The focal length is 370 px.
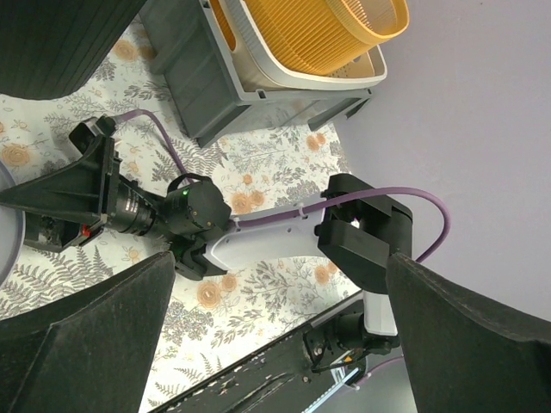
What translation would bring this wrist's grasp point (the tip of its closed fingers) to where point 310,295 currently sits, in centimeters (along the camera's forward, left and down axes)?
(55.1, -6.5, 14.9)

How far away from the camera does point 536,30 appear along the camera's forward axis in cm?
67.2

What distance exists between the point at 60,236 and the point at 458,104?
2.551 feet

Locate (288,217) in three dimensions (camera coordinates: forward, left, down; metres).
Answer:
(0.415, -0.015, 0.012)

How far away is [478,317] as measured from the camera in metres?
0.081

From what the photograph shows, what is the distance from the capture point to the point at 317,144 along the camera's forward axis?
86.6cm

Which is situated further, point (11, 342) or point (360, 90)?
point (360, 90)

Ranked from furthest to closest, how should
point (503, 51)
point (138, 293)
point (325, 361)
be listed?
point (503, 51)
point (325, 361)
point (138, 293)

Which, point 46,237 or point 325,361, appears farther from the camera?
point 325,361

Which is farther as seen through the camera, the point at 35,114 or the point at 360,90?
the point at 360,90

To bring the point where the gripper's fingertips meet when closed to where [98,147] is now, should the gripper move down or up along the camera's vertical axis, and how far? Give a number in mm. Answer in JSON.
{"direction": "up", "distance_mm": 83}

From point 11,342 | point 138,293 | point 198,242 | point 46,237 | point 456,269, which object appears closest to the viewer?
point 11,342

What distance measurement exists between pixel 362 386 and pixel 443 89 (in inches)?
25.49

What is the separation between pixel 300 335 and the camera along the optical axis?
650mm

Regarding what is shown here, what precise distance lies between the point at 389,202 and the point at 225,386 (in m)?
0.353

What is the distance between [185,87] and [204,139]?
87 mm

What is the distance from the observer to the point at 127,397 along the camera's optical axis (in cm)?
10.8

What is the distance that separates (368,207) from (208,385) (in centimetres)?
33.8

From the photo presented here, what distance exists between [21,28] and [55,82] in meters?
0.102

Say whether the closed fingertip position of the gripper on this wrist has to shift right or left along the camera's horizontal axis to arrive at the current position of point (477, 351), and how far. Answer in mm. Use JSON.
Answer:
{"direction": "right", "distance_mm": 41}

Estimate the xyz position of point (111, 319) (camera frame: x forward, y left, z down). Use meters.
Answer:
(0.097, 0.043, 0.030)

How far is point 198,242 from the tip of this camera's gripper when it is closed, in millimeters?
331

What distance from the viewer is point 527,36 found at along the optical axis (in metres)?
0.684

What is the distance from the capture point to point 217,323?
555mm

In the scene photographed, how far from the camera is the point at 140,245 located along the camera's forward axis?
51.7 cm

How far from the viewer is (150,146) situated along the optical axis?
57.6 cm

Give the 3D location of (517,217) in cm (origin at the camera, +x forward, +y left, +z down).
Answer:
(74.5, -50.2, 2.2)
